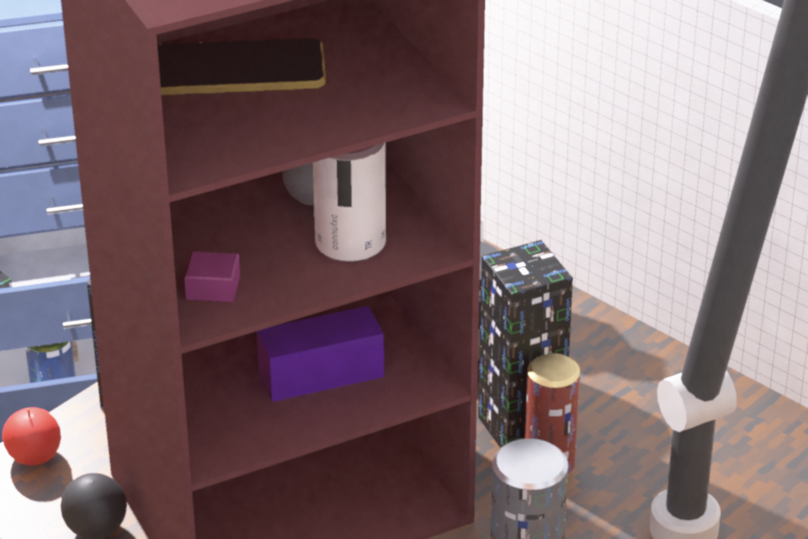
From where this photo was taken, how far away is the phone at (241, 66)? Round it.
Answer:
2.1 m
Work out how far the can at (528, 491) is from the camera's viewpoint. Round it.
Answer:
2.2 m
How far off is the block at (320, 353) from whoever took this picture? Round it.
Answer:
2.2 m
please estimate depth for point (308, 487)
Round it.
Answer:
2.4 m
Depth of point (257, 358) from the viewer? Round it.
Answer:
2.3 m
